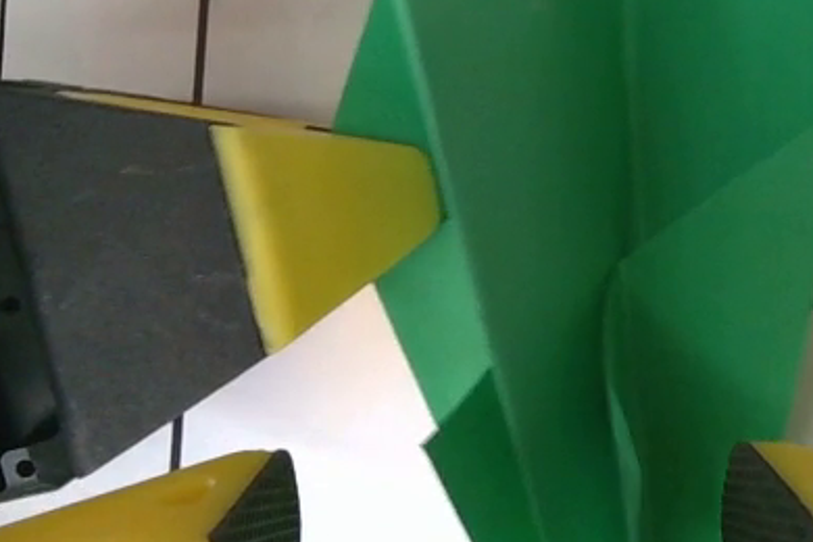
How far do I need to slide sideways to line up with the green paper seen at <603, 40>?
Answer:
right: 1.4cm
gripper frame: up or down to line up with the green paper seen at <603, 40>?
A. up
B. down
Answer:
A
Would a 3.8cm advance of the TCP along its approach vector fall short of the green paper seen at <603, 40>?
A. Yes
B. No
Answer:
A
